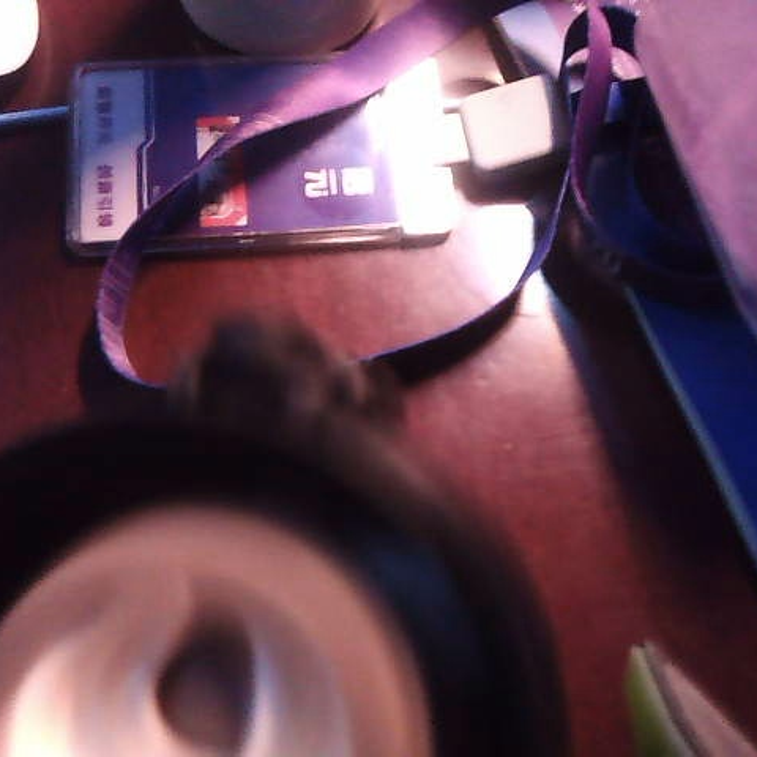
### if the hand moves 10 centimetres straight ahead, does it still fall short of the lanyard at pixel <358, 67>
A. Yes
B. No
A.

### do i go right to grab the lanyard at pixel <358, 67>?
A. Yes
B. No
B.

